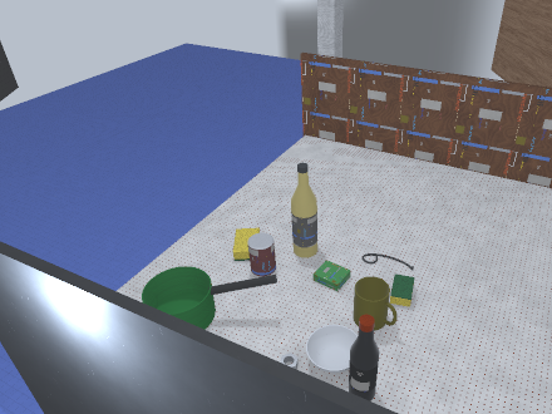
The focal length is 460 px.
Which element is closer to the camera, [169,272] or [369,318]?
[369,318]

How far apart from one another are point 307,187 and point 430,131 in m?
0.752

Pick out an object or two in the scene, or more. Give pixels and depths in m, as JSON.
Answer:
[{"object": "bottle", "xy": [364, 360], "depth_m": 0.901}, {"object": "mug", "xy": [376, 309], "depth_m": 1.095}, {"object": "bowl", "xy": [330, 348], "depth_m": 1.103}]

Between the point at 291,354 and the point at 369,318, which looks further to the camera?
the point at 291,354

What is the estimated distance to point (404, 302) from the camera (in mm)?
1189

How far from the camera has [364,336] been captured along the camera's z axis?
88.1cm

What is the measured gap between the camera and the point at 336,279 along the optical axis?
1.266 m

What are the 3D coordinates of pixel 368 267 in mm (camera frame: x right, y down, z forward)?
(274, 181, 1332)

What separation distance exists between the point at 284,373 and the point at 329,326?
1.871 feet

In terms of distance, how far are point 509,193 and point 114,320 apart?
143.1 cm

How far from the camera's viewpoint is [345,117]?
1936 millimetres

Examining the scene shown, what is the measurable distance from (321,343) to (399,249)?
1.450ft

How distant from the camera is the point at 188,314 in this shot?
1.128m

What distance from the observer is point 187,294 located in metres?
1.296

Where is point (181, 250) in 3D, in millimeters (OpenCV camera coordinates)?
(-292, 135, 1464)

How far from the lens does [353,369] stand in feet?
3.063

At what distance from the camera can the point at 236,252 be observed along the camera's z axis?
4.535 ft

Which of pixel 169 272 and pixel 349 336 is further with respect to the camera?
pixel 169 272
